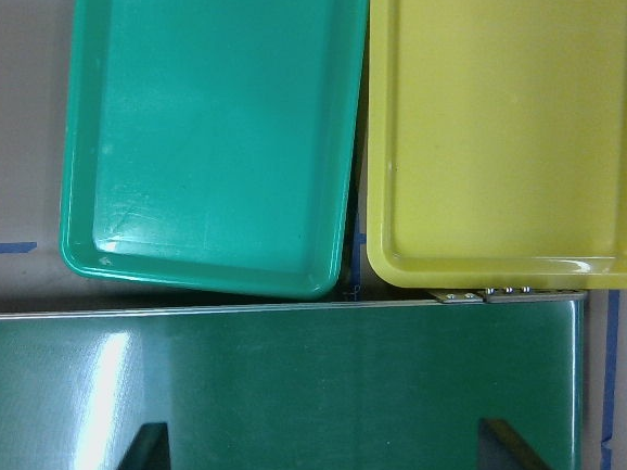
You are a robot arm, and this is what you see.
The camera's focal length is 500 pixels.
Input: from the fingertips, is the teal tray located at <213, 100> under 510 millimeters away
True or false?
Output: true
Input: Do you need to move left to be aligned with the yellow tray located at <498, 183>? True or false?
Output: false
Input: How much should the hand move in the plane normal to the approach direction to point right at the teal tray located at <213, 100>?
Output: In the gripper's own frame, pointing the fingers straight at the teal tray located at <213, 100> calls for a shift of 76 millimeters to the left and 159 millimeters up.
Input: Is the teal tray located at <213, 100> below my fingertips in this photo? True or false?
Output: False.
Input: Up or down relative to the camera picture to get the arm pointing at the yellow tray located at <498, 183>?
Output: Seen from the hand camera, aiming at the yellow tray located at <498, 183> calls for a shift up.
